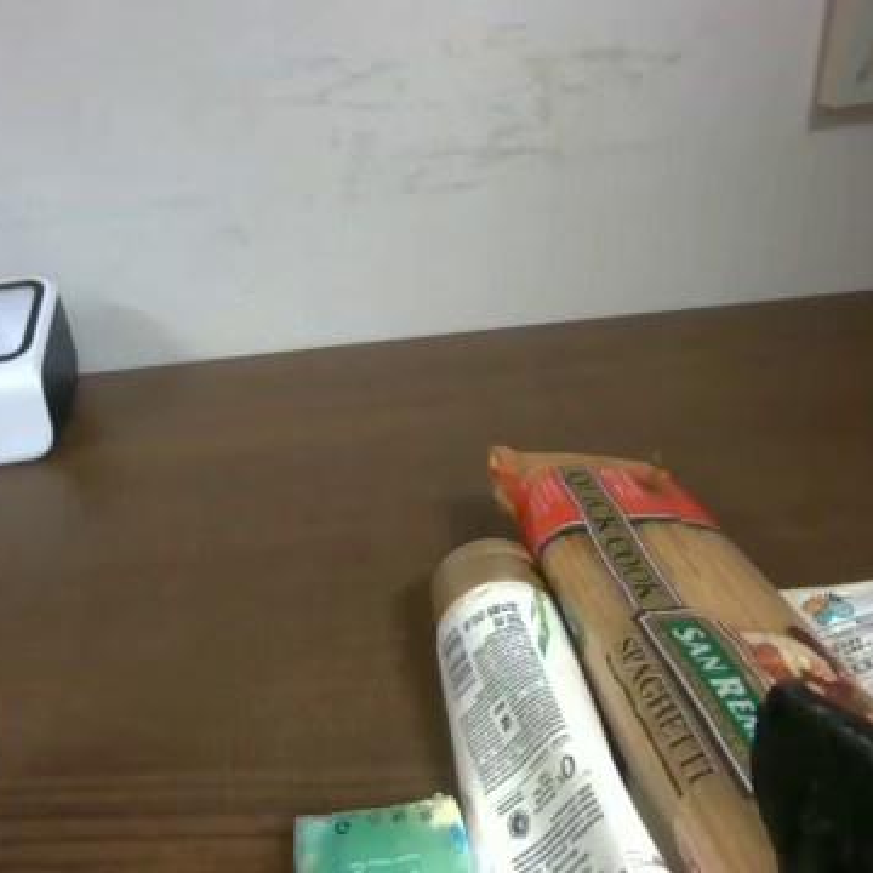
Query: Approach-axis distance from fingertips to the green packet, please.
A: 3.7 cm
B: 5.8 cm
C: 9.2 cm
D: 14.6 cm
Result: C: 9.2 cm
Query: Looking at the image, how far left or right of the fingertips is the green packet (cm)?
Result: 1.2 cm right
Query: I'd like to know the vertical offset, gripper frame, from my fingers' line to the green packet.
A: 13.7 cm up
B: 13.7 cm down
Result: B: 13.7 cm down
